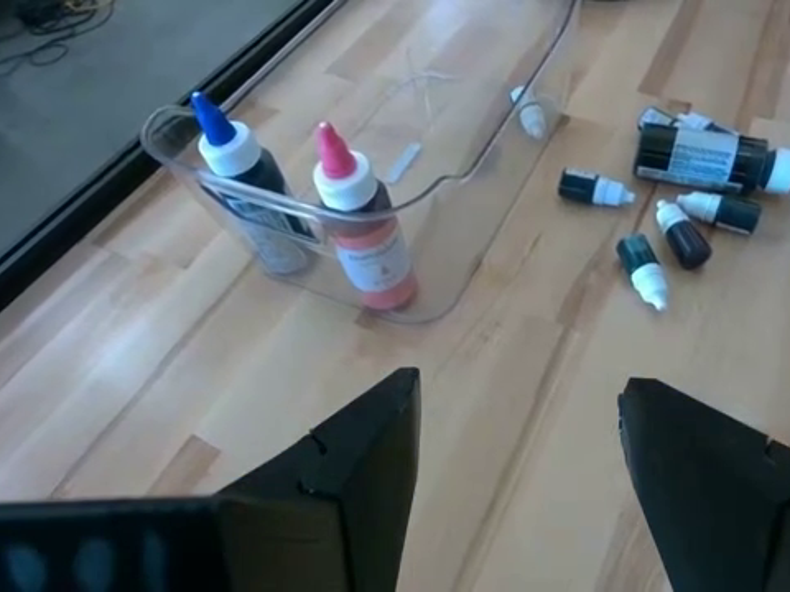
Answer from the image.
<question>Would taping a card over the left half of the image leave the blue-capped bottle near (239, 161) mostly uncovered? Format: JSON</question>
<answer>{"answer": "no"}</answer>
<question>Which direction, left or right, should a viewer glance to move from the red-tipped bottle near (371, 245) over to the blue-capped bottle near (239, 161) in this picture? Format: JSON</question>
<answer>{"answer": "left"}</answer>
<question>Would at least one of these be false in the camera view: 'the red-tipped bottle near (371, 245) is right of the gripper', 'the gripper is left of the red-tipped bottle near (371, 245)'? Format: JSON</question>
<answer>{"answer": "yes"}</answer>
